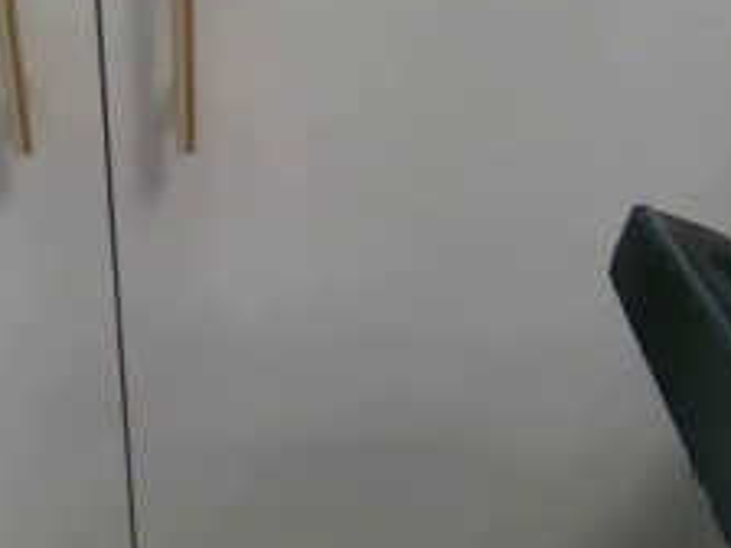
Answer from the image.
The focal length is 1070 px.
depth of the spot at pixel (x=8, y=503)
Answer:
~73.3 centimeters
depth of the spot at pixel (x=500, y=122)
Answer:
~59.1 centimeters
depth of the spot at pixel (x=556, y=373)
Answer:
~72.8 centimeters
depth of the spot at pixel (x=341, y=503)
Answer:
~79.0 centimeters
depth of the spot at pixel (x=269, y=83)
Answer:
~54.9 centimeters
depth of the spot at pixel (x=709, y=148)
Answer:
~62.7 centimeters
